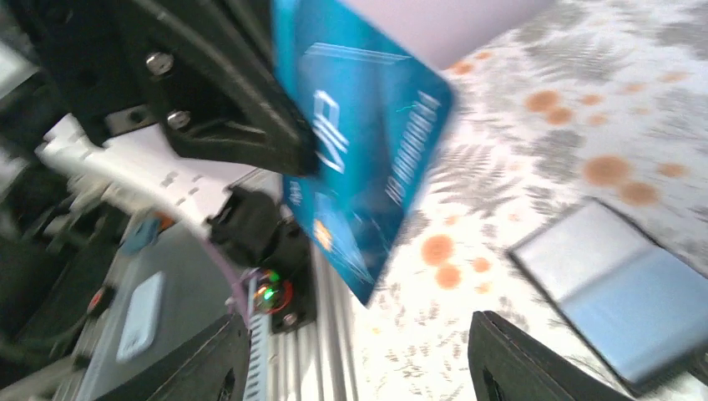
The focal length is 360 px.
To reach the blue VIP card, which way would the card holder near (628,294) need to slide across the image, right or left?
Left.
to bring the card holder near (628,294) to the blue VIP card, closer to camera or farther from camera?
Closer.
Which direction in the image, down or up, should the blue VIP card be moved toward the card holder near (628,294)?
Down.
